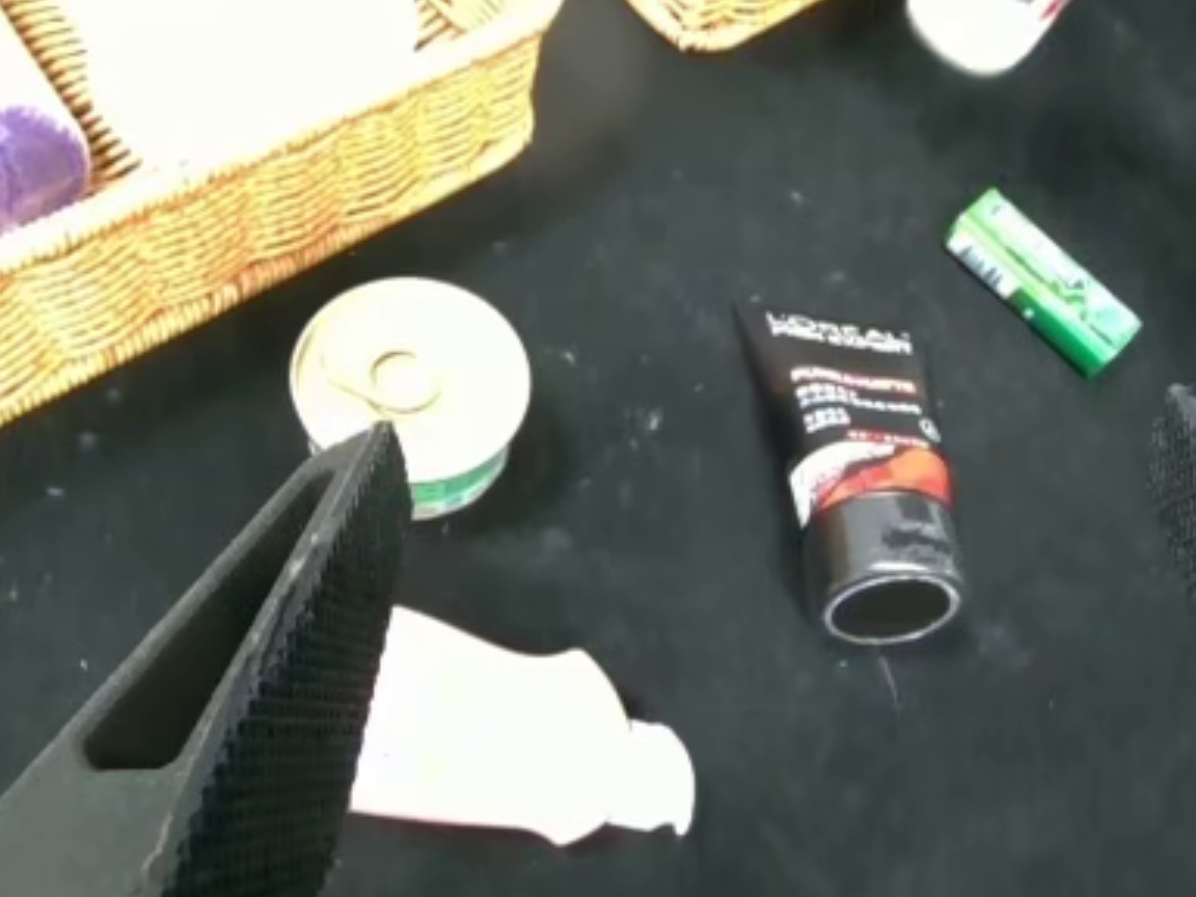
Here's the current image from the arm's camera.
### How much is the width of the tube seen at (845, 387)?
about 4.9 centimeters

### What distance is the can seen at (409, 353) from the camera at?
about 28.8 centimeters

### The bottle seen at (506, 745) or the tube seen at (845, 387): which one is farther away from the camera?
the tube

